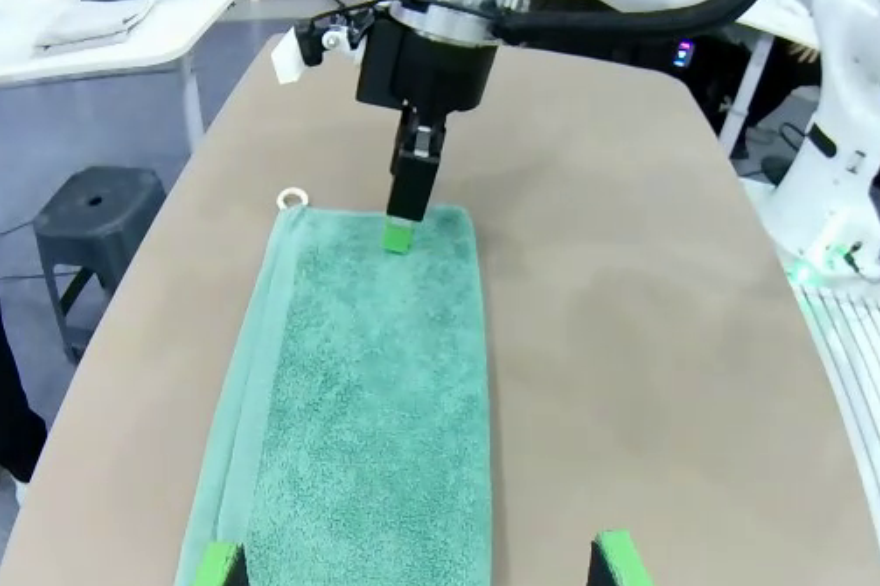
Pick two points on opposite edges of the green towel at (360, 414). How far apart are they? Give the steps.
Real size ≈ 18.0 cm
Opposite edges: (218, 407), (488, 422)
Size in pixels = √((488 − 218)² + (422 − 407)²) = 270 px
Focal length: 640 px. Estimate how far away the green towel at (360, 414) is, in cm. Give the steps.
Depth = focal length × real size / size in pixels = 640 × 18.0 / 270 = 42.7 cm
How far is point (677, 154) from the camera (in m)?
0.661
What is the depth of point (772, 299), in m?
0.521
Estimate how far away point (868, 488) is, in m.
0.563
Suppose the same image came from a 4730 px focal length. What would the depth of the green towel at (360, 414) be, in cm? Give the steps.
Depth = focal length × real size / size in pixels = 4730 × 18.0 / 270 = 315.3 cm
